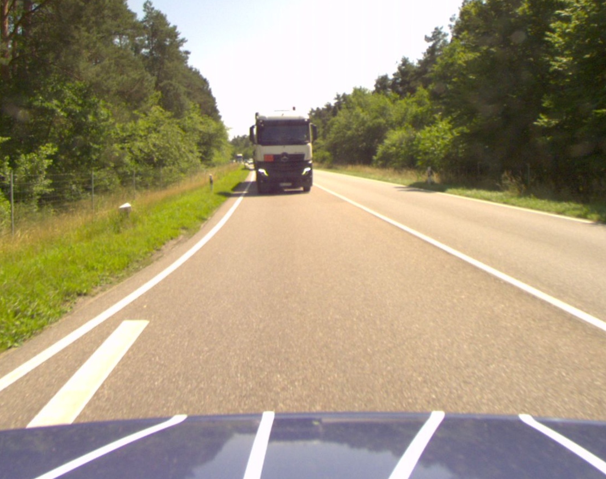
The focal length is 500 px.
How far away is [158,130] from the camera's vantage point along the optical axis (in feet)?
132

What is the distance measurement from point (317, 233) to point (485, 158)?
22.7 m

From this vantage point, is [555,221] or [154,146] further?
[154,146]

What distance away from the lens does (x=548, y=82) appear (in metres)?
23.6

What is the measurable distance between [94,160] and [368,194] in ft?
39.3

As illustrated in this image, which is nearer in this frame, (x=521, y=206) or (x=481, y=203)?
(x=521, y=206)

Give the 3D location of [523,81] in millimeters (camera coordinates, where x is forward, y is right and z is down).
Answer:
(27102, 11941, -8644)

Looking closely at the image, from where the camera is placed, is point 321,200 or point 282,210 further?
point 321,200

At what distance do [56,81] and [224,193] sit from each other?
8.82 m

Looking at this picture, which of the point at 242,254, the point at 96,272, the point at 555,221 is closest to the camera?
the point at 96,272

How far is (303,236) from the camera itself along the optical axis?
418 inches

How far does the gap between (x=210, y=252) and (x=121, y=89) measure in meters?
16.8

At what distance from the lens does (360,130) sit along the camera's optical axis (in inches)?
2390

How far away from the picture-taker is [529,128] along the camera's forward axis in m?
27.0

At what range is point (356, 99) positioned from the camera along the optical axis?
67079mm

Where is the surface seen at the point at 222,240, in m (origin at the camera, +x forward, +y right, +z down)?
(10.38, -1.68, -0.01)

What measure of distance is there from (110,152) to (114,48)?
6.65 m

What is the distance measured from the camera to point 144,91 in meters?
22.3

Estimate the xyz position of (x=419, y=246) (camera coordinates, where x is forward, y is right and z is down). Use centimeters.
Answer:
(913, 204, 9)

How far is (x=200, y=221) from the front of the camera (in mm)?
12954

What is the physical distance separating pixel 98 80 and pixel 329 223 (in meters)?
13.4

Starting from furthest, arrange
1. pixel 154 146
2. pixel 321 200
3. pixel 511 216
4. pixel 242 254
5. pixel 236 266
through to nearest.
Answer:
pixel 154 146 → pixel 321 200 → pixel 511 216 → pixel 242 254 → pixel 236 266

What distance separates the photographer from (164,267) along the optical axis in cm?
796
